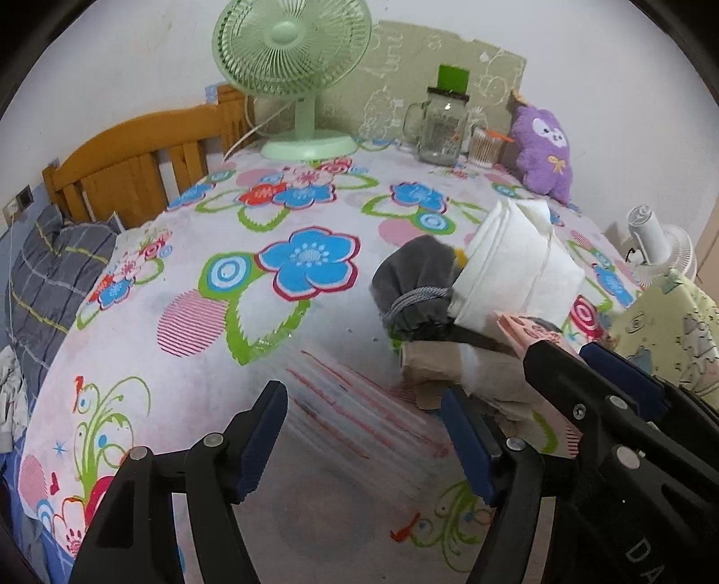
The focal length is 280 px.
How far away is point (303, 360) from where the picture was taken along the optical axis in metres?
0.155

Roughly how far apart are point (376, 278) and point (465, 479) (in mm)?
128

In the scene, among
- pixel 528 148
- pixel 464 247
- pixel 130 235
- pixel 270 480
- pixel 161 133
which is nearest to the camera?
pixel 270 480

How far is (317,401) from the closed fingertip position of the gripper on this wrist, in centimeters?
2.8

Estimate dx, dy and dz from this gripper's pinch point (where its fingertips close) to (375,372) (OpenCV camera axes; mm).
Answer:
(8, -2, 24)

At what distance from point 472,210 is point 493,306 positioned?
0.745 feet

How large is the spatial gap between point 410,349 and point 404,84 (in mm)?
548

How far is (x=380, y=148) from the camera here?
17.77 inches

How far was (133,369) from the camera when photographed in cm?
13.4

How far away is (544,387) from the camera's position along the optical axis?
8.3cm

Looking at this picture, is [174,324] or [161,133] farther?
[161,133]

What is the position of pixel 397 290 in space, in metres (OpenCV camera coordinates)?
(0.020, -0.013, 0.159)

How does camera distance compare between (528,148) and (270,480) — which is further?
(528,148)

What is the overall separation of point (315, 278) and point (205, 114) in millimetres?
543

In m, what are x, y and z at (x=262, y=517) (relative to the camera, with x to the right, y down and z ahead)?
(-0.046, 0.094, 0.096)

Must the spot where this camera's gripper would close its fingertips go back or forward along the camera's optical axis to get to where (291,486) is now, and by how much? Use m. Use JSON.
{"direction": "back", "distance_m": 0.022}

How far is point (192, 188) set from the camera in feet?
1.021

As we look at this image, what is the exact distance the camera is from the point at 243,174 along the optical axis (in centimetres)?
33.8

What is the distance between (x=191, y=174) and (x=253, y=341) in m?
0.615

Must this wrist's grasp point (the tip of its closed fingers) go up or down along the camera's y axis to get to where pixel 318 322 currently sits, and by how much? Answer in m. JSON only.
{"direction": "up", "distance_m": 0.029}

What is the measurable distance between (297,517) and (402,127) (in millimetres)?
626

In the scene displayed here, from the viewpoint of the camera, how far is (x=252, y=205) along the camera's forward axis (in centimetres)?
27.3

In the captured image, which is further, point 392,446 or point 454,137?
point 454,137

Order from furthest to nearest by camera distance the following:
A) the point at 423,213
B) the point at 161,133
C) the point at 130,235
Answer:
the point at 161,133 → the point at 130,235 → the point at 423,213

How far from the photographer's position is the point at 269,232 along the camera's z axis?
23.8cm

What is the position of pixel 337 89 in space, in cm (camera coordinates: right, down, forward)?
(-5.0, -45.2, 42.1)

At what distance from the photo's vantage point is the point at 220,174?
0.343 metres
